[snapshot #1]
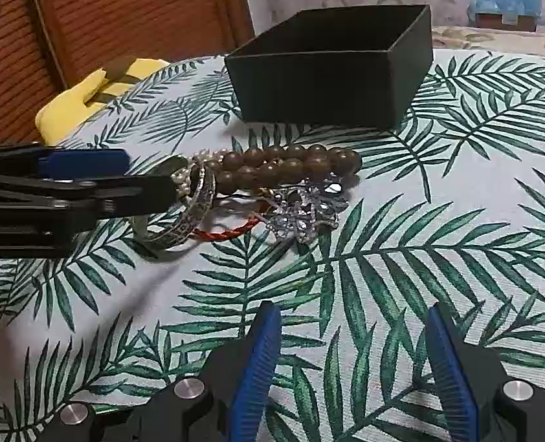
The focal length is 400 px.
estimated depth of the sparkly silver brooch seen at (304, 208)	19.8 cm
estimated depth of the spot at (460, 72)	29.3 cm
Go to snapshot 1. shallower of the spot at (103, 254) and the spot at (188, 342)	the spot at (188, 342)
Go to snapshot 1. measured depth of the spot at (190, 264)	20.7 cm
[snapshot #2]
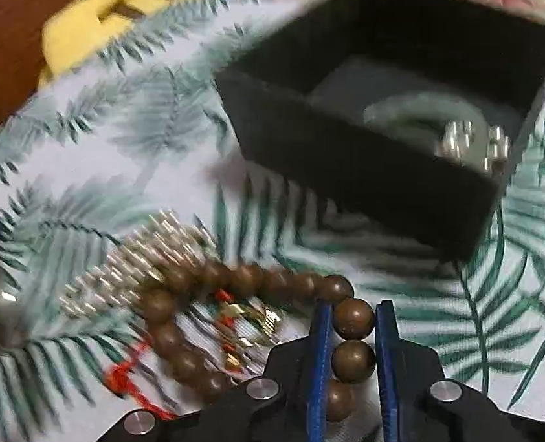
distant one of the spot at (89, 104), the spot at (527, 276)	the spot at (89, 104)
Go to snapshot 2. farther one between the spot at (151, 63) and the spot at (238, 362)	the spot at (151, 63)
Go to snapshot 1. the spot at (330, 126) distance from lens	27.4 cm
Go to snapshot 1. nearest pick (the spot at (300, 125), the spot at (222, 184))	the spot at (222, 184)
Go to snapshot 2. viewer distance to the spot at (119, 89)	29.2 cm
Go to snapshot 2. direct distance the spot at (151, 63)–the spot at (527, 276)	31.0 cm
